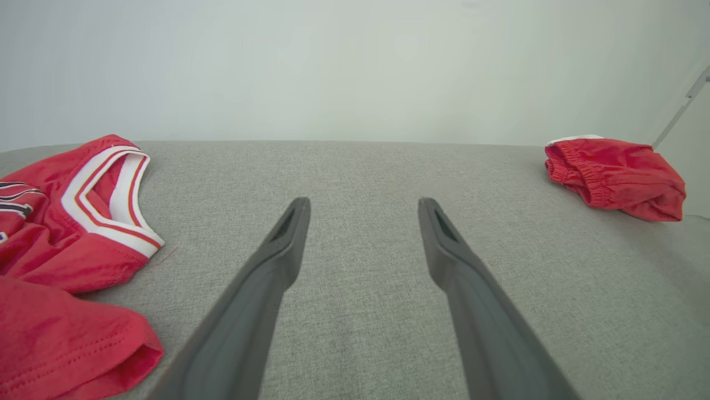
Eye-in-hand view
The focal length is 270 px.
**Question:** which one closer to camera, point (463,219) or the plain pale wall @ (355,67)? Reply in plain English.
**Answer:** Of point (463,219) and the plain pale wall @ (355,67), the shallower in depth is point (463,219).

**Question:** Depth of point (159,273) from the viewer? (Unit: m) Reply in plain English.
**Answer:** Point (159,273) sits 0.184 m from the camera.

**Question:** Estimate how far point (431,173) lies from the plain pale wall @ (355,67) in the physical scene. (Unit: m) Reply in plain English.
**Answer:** A string stretched from the plain pale wall @ (355,67) to point (431,173) would measure 0.263 m.

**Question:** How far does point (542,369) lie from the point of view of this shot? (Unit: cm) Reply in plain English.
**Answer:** The estimated depth of point (542,369) from the camera is 5.2 cm.

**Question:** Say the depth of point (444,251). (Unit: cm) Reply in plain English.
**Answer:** From the viewpoint of this photo, point (444,251) is 8.3 cm away.

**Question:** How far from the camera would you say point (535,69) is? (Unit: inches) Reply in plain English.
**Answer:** Point (535,69) sits 22.4 in from the camera.

